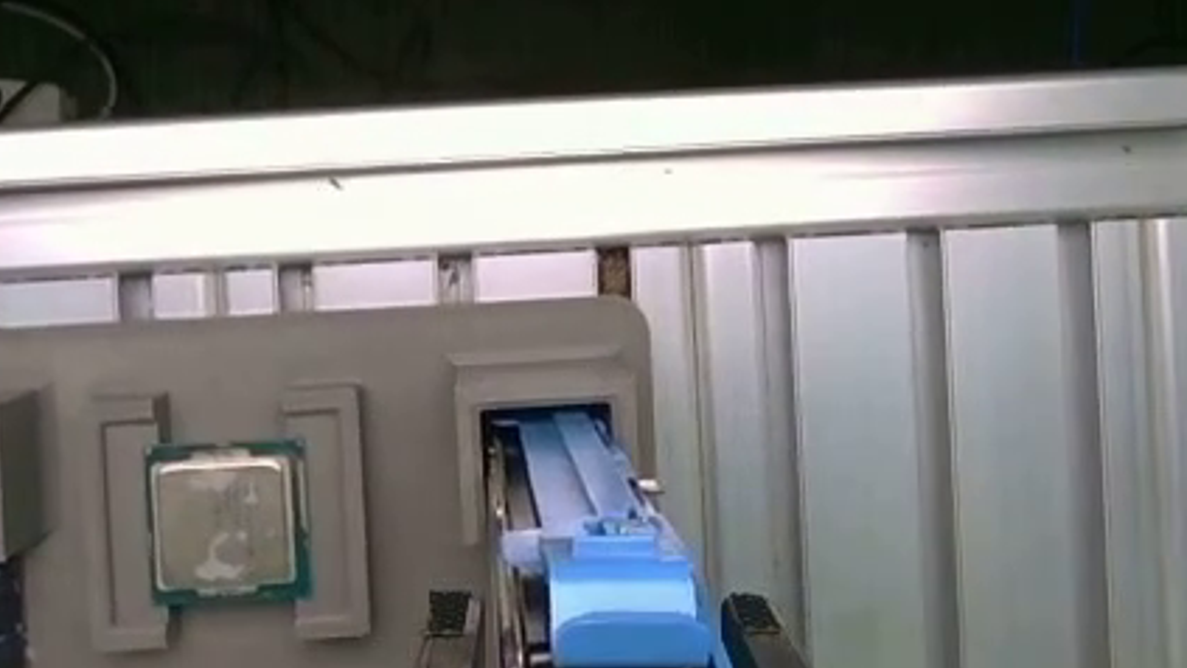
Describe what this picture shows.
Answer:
A computer processor and a blue part sit in a grey fixture on a grooved silver metal surface, with a dark background behind it.
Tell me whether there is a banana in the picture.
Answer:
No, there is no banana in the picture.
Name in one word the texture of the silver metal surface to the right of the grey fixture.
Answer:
Grooved
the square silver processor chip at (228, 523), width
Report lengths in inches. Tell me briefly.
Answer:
I'd put it at 1.4 inches.
